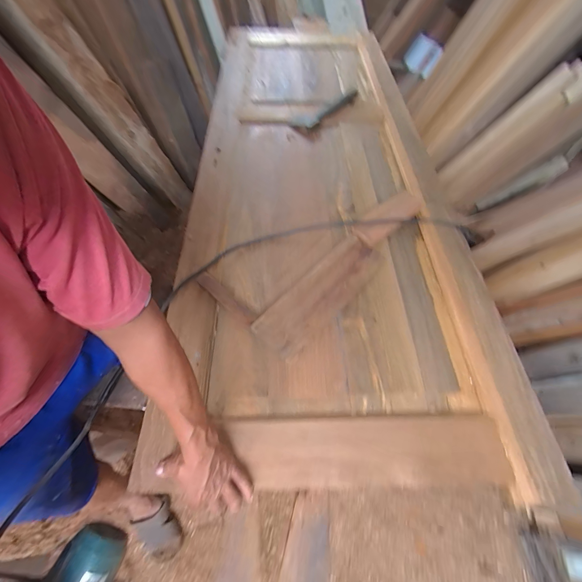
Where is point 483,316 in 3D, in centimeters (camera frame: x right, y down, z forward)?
(47.1, 6.3, 67.3)

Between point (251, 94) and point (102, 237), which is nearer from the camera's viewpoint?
point (102, 237)

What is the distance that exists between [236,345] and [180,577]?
37.18 inches

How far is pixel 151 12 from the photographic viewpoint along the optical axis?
3.129 feet

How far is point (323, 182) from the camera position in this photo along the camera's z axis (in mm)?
852

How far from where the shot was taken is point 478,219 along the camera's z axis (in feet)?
5.920

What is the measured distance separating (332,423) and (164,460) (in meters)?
0.315

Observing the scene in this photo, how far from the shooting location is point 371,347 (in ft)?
2.070

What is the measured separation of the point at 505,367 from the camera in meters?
0.611

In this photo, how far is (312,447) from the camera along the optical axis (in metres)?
0.513

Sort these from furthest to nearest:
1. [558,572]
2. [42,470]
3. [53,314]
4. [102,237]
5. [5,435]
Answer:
[558,572]
[42,470]
[5,435]
[53,314]
[102,237]

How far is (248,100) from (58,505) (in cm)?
136.2

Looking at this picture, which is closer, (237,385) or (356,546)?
(237,385)

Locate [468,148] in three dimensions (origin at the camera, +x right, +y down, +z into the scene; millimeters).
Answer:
(1115, -893, 1726)

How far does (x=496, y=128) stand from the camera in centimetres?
169.8

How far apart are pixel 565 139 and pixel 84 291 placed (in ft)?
7.717

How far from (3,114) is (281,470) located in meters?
0.561

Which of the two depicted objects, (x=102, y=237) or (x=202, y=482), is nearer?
(x=102, y=237)

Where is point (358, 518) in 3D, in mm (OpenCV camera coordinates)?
(258, 876, 1059)

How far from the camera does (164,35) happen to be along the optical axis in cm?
102.7

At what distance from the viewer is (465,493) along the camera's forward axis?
1.072m

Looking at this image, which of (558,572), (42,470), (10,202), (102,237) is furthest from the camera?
(558,572)

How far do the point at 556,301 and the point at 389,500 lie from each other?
42.06 inches
